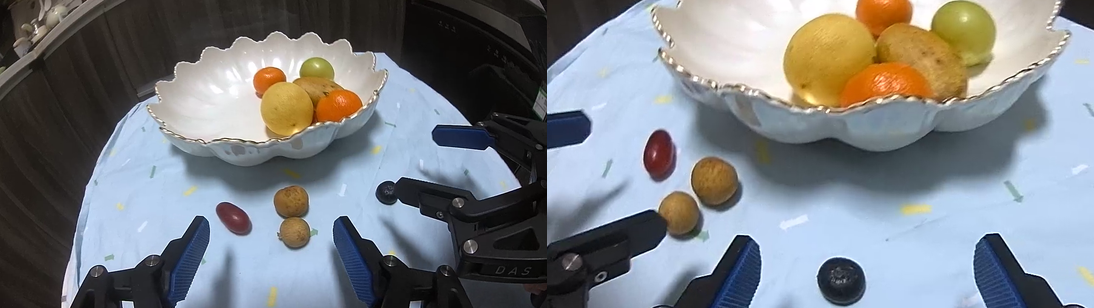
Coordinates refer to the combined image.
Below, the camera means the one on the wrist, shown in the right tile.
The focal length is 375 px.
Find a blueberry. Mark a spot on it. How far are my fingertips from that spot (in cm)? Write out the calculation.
Where the fingertips would meet: at (869, 243), depth ~ 12.9 cm
Blueberry: at (841, 281), depth ~ 15.3 cm
Forward = object depth - fingertip depth = 15.3 - 12.9 = 2.4 cm
Right of the fingertips ~ -1.2 cm
Down from the fingertips ~ 2.4 cm
Straight-line distance = sqrt(forward**2 + right**2 + down**2) = sqrt(2.4**2 + (-1.2)**2 + 2.4**2) = 3.6 cm
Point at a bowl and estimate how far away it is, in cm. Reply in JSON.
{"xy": [861, 110], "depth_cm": 14.9}
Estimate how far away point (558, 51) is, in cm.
62.9
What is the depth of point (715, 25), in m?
0.27
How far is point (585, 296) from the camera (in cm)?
8.3
